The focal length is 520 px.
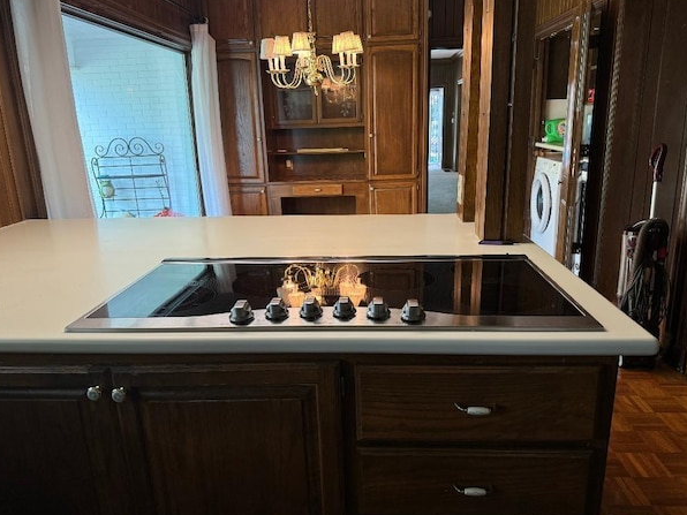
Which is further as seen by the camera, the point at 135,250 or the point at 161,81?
the point at 161,81

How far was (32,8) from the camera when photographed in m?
2.13

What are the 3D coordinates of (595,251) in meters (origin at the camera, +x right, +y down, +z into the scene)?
(1.64, -0.04, 3.39)

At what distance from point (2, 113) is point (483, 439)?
2166mm

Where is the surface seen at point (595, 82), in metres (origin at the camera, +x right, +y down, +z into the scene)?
(1.59, -1.10, 3.30)

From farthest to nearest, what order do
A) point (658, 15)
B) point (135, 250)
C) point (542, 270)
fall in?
point (658, 15) > point (135, 250) > point (542, 270)

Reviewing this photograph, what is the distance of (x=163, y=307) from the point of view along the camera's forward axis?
45.2 inches

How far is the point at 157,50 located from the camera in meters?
4.61

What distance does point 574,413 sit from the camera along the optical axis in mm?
1025

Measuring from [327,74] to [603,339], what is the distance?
3635 mm

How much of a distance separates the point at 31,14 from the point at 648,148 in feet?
10.4

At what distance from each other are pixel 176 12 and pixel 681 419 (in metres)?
4.41

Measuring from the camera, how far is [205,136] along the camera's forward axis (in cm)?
458

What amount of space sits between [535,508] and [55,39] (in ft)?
8.15

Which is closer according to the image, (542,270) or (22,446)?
(22,446)

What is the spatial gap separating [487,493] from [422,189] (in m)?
3.97

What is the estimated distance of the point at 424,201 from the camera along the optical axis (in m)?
4.92

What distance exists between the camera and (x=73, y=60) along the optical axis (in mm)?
4497

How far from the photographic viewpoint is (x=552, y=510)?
3.59 ft

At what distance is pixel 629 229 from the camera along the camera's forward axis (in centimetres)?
255

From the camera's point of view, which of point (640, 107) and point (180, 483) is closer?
point (180, 483)

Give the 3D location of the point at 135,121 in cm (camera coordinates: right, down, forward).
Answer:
(-190, -124, 474)

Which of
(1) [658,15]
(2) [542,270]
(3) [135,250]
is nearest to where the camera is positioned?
(2) [542,270]
